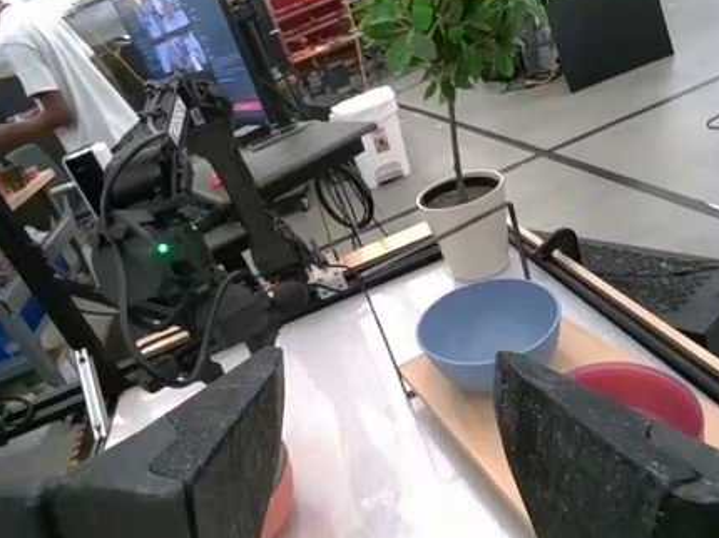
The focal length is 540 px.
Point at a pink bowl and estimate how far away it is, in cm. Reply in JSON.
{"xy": [632, 385], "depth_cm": 45.8}
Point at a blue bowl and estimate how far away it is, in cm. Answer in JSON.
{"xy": [495, 316], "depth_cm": 62.3}
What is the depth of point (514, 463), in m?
0.096
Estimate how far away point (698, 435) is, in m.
0.386
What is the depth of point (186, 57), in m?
1.376
